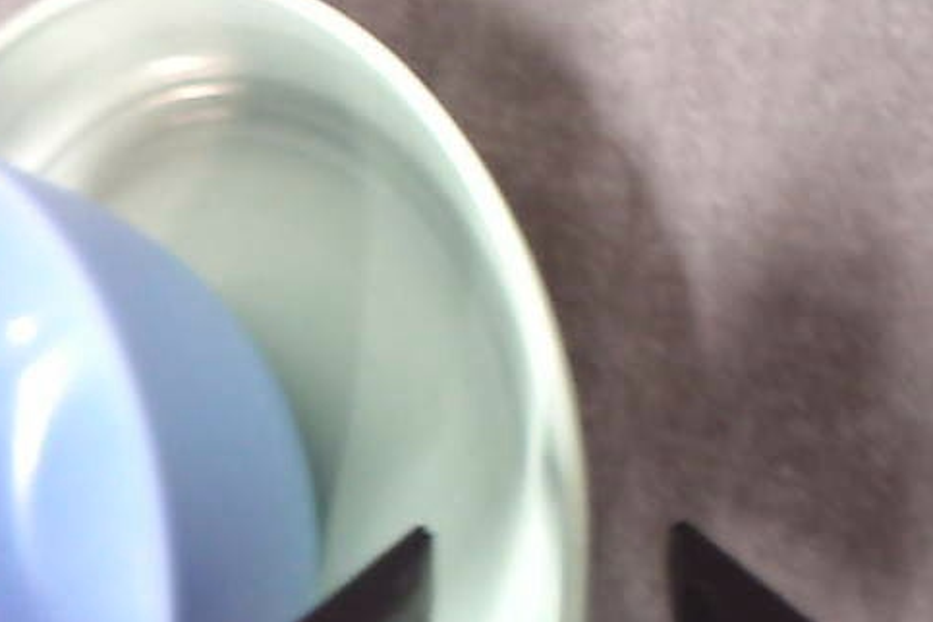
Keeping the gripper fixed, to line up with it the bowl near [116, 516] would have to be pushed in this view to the right.
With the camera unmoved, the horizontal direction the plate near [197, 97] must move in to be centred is right.
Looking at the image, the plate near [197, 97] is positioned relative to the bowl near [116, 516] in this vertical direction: up.
